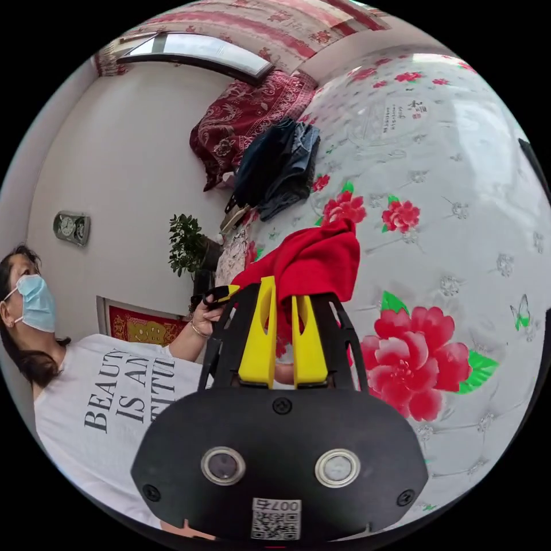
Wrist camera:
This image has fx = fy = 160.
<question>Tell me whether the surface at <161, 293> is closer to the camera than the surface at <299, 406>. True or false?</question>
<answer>false</answer>
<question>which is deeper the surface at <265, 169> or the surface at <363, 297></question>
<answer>surface at <265, 169></answer>
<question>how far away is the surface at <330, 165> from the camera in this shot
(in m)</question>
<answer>0.443</answer>
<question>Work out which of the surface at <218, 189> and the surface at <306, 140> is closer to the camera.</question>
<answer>surface at <306, 140></answer>
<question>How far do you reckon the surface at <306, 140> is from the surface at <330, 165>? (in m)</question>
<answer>0.123</answer>
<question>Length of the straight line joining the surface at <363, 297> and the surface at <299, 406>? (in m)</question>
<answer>0.274</answer>
